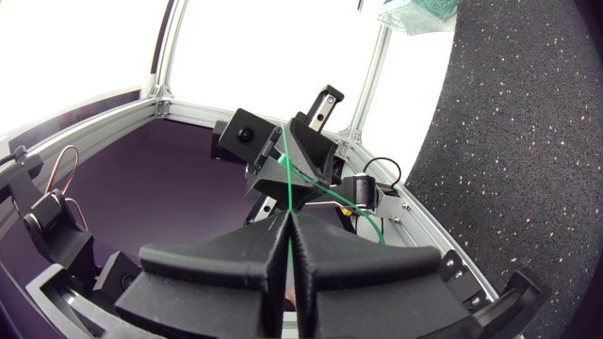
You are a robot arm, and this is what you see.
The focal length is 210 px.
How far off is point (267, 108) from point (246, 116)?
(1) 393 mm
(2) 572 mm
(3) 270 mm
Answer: 2
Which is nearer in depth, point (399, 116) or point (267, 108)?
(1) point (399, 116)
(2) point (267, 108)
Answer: 1
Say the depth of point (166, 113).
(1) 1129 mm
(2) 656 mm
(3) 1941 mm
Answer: 2
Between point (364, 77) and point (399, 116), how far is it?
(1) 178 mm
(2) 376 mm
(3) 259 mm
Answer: 3
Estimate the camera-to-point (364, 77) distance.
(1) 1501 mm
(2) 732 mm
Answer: 2
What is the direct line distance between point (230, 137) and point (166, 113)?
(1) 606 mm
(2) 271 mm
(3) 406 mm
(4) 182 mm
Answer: 1
